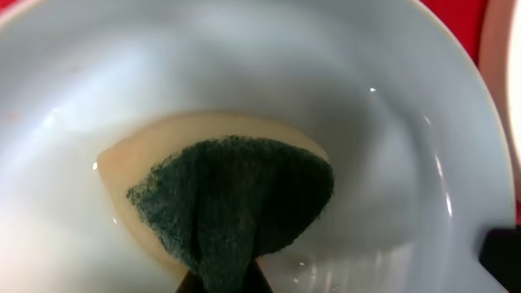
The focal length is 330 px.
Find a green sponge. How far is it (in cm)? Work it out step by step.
Pixel: (233, 195)
Endpoints: (189, 146), (284, 245)
Size in pixels = √((284 − 189)² + (245 − 146)²) = 137 px
True size ≈ 3.6 cm
Distance from the camera = focal length × true size ÷ size in pixels = 330 × 3.6 ÷ 137 = 8.7 cm
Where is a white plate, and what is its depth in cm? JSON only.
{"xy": [317, 52], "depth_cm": 9.6}
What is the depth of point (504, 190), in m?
0.12
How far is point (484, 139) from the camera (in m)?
0.11
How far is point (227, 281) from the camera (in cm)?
7.7
